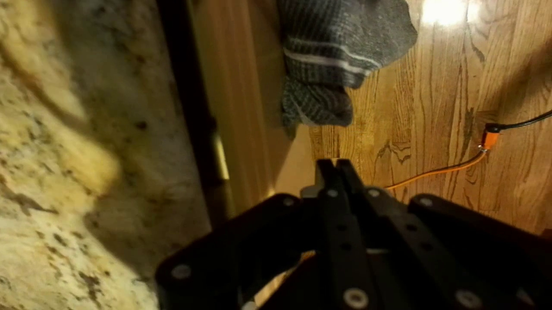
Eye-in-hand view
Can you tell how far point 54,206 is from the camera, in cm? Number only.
14.4

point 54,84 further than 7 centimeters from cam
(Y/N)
Y

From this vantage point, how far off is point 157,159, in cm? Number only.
12.3

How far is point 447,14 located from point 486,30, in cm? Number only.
11.1

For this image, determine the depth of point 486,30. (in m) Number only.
0.858

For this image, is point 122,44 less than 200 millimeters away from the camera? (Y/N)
Y

